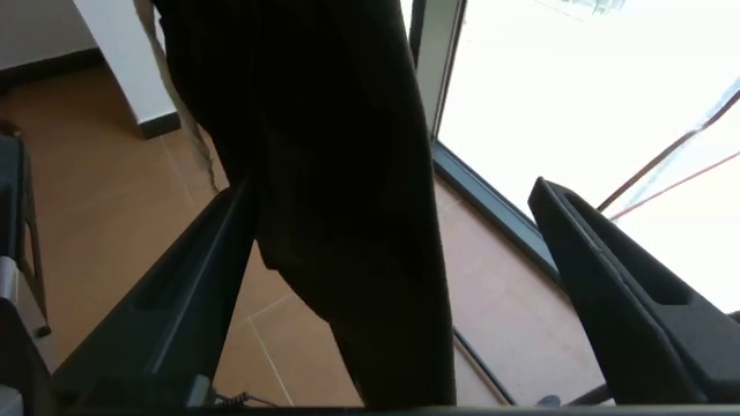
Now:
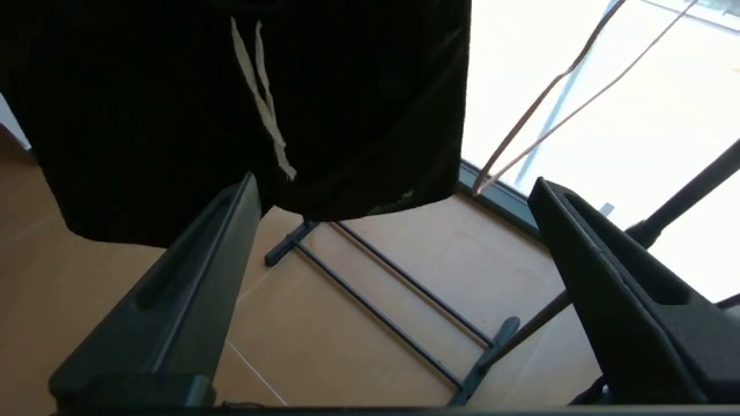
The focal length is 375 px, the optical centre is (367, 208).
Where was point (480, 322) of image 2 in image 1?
[515, 392]
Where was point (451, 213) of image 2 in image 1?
[507, 270]
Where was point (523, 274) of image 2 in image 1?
[573, 353]
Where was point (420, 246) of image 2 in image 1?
[468, 296]
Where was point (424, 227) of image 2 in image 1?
[477, 277]
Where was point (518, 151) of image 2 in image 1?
hidden
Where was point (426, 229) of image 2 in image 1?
[477, 280]
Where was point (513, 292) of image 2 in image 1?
[558, 370]
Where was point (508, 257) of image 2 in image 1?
[559, 330]
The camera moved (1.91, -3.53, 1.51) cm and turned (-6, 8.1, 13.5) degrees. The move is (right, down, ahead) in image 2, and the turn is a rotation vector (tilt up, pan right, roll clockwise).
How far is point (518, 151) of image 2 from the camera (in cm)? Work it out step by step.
Same point in image 1: hidden, so can't triangulate
Depth ~ 141.5 cm
